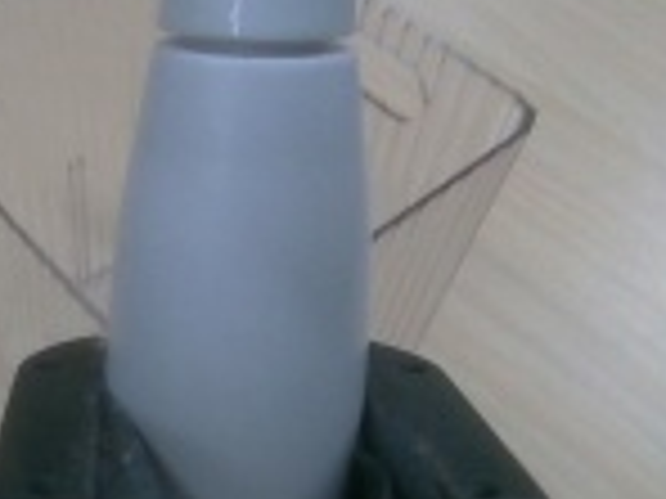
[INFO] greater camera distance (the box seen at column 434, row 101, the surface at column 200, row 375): the box seen at column 434, row 101
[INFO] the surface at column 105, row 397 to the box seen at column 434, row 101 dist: 15 centimeters
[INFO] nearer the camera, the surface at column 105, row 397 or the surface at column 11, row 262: the surface at column 105, row 397
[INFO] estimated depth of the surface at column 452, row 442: 8 centimeters
